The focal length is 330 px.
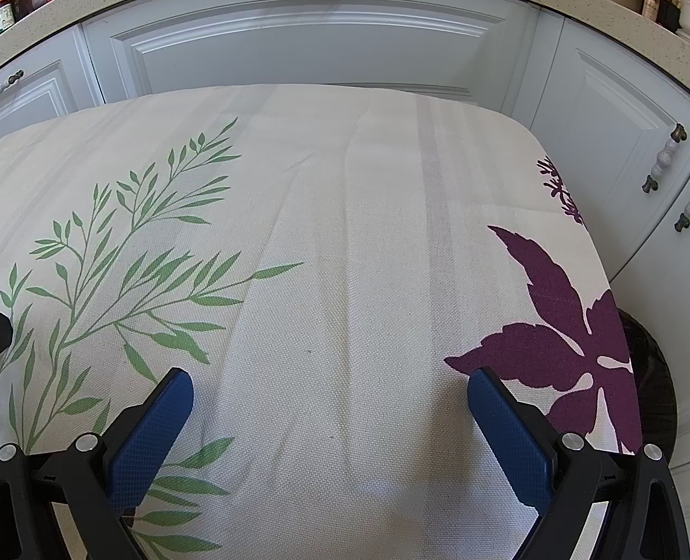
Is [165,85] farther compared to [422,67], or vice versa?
[422,67]

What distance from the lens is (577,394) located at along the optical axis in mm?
107

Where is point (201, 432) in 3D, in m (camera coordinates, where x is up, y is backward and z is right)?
(-0.052, -0.097, -0.048)

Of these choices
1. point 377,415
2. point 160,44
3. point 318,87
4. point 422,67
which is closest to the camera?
point 377,415

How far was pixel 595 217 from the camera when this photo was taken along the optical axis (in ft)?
1.437

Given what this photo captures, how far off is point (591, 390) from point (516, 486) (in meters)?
0.069

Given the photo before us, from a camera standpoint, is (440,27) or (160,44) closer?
(160,44)

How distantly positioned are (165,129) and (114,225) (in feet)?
0.356

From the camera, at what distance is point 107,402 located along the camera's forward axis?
98 millimetres

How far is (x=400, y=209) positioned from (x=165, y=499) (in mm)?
161

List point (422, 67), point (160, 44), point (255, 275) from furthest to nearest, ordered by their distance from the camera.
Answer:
point (422, 67), point (160, 44), point (255, 275)

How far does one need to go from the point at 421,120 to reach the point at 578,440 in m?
0.225

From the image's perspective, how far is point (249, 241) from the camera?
0.147m

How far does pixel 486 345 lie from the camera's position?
12.0 centimetres

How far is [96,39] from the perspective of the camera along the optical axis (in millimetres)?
311

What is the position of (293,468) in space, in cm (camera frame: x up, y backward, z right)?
(-6.0, -9.3, -1.6)

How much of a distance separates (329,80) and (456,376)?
0.532 meters

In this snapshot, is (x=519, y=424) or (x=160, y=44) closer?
(x=519, y=424)

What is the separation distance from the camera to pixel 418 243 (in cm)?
14.9

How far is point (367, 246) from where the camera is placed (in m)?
0.147

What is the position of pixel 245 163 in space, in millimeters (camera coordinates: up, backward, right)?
(69, -184, -59)

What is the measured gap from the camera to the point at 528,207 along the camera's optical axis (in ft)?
0.561

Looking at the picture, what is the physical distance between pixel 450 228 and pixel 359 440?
0.107 metres
